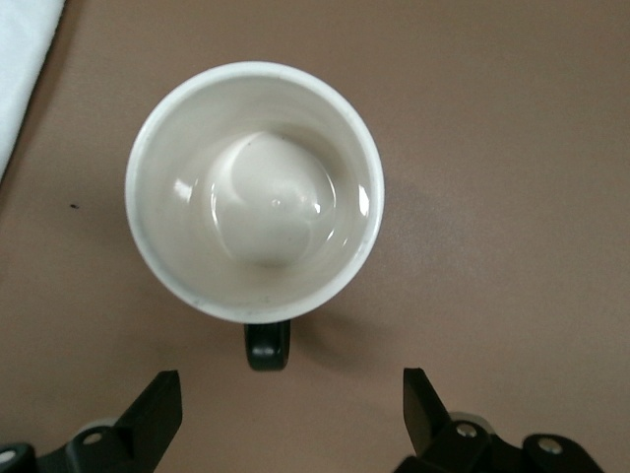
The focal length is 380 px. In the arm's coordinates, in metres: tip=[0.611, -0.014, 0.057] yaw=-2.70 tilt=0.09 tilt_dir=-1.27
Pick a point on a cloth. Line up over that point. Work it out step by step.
Cloth: pixel (26, 59)
Where the gripper would land: (296, 338)
Offset right in the image ≈ -0.148 m
Offset up in the image ≈ 0.160 m
Image right, in the arm's axes = (cos(yaw), sin(yaw)) = (cos(-2.70), sin(-2.70)) = (-0.904, -0.427)
Image up, in the arm's axes = (-sin(yaw), cos(yaw)) = (0.427, -0.904)
Move = offset right * image right + offset up * image up = -0.148 * (-0.904, -0.427) + 0.160 * (0.427, -0.904) = (0.202, -0.081) m
Goal = tip + move = (0.611, -0.014) + (0.202, -0.081) = (0.813, -0.095) m
Distance to move = sqrt(0.202^2 + (-0.081)^2) = 0.218 m
Lined up already (within 0.02 m)? 0.218 >= 0.02, so no
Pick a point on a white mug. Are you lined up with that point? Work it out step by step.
White mug: pixel (254, 187)
Where the gripper would land: (296, 338)
Offset right in the image ≈ -0.023 m
Offset up in the image ≈ 0.087 m
Image right, in the arm's axes = (cos(yaw), sin(yaw)) = (cos(-2.70), sin(-2.70)) = (-0.904, -0.427)
Image up, in the arm's axes = (-sin(yaw), cos(yaw)) = (0.427, -0.904)
Move = offset right * image right + offset up * image up = -0.023 * (-0.904, -0.427) + 0.087 * (0.427, -0.904) = (0.058, -0.069) m
Goal = tip + move = (0.611, -0.014) + (0.058, -0.069) = (0.669, -0.083) m
Distance to move = sqrt(0.058^2 + (-0.069)^2) = 0.090 m
Lined up (within 0.02 m)? 0.090 >= 0.02, so no
